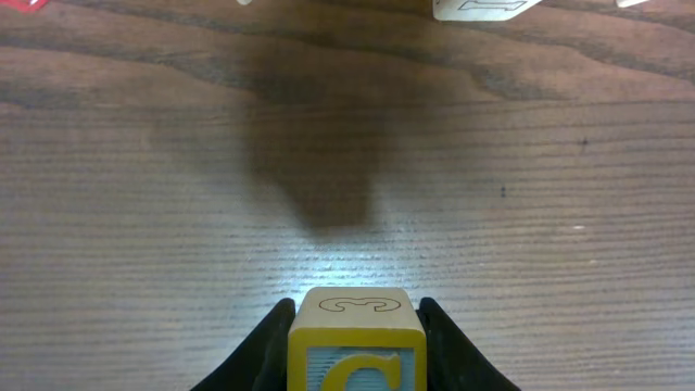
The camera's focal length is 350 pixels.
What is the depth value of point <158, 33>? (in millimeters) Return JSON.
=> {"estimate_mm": 122}
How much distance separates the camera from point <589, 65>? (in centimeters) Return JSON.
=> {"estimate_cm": 13.7}
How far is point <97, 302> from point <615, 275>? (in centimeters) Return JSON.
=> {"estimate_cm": 21.8}
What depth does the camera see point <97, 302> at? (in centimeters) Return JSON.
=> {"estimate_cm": 13.7}
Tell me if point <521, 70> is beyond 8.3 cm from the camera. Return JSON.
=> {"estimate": true}
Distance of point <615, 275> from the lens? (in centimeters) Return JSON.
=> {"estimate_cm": 15.5}
